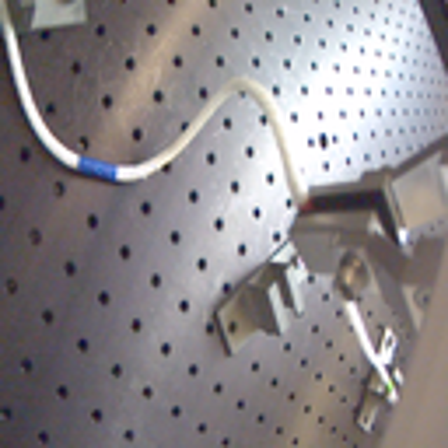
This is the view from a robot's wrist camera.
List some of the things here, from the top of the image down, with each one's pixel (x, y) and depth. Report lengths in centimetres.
1. metal bracket: [267, 299], 25.2 cm
2. metal bracket: [372, 404], 36.9 cm

